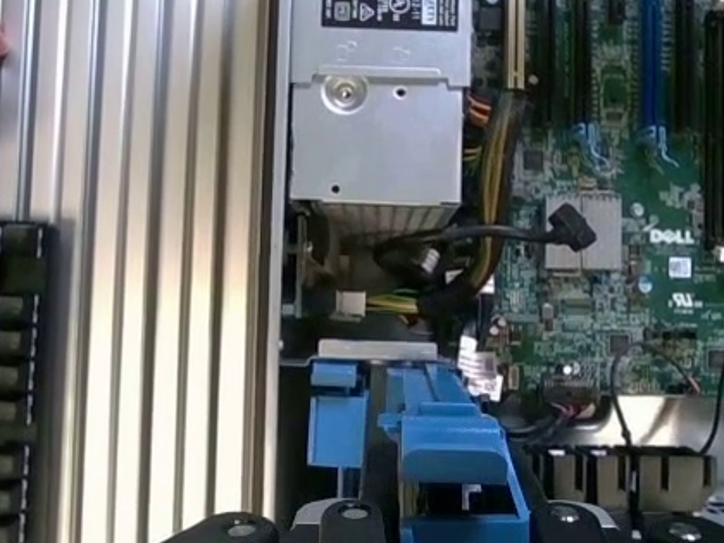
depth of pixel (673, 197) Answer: 397 mm.
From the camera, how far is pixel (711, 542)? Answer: 100 mm.
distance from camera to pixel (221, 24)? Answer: 435 mm.
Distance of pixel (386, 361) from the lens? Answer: 258 mm.
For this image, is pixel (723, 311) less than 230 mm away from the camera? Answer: No.
